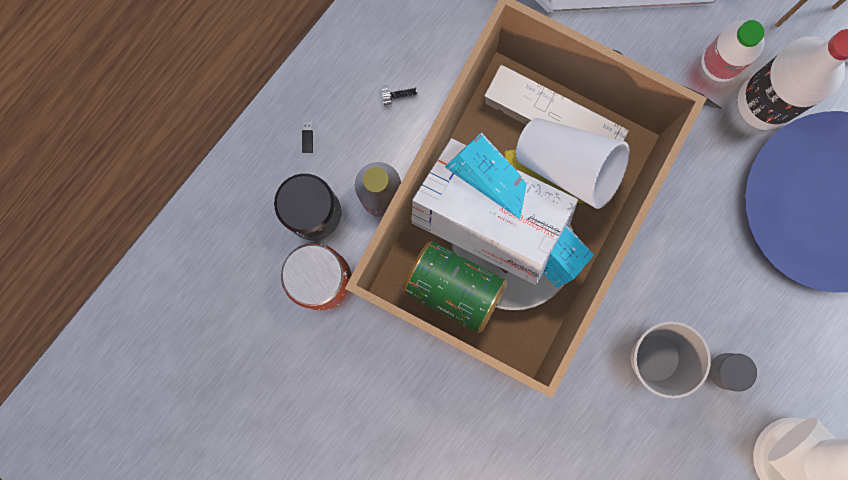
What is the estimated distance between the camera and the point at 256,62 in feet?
7.14

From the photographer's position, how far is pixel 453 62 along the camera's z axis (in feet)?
4.99

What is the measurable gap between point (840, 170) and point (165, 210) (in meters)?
0.89

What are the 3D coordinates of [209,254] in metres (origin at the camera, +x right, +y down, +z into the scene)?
(-0.282, 0.019, 1.502)

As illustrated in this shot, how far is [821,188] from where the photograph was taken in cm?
149.4

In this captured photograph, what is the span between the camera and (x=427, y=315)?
148.8 cm

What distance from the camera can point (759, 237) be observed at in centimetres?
147.1

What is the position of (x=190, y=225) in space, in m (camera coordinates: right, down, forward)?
(-0.308, -0.019, 1.506)

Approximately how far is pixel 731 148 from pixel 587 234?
222 mm

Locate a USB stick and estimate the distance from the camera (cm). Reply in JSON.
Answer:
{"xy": [307, 137], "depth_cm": 150.6}

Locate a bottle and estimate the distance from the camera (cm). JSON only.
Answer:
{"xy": [377, 187], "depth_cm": 134.6}

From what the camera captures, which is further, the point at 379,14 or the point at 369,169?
the point at 379,14

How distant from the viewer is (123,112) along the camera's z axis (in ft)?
7.12

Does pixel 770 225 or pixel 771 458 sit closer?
pixel 771 458

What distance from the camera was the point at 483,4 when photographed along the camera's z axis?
5.005 feet

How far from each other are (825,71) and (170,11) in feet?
4.36

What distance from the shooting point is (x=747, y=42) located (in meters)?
1.37

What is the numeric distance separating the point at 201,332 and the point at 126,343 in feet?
0.33
